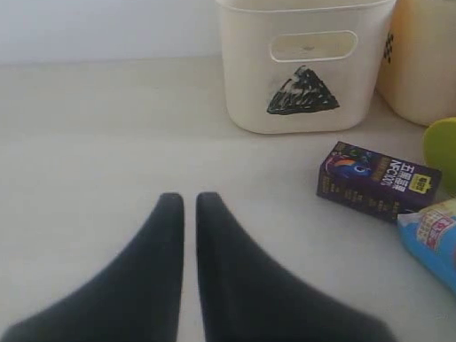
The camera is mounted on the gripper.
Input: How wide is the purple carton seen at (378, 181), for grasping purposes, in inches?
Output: approx. 2.2 inches
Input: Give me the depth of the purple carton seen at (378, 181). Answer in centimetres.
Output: approx. 36.0 centimetres
